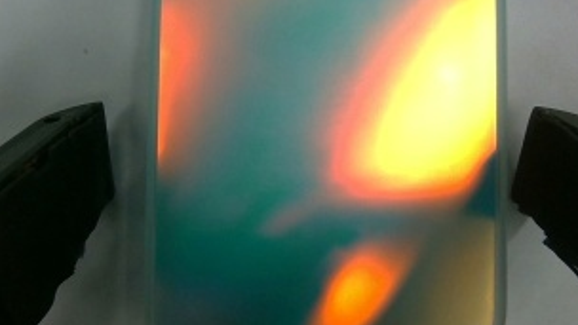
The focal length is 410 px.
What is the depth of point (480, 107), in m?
0.095
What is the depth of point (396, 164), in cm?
9.4
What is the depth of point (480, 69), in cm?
9.5
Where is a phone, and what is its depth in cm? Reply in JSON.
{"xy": [327, 181], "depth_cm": 9.4}
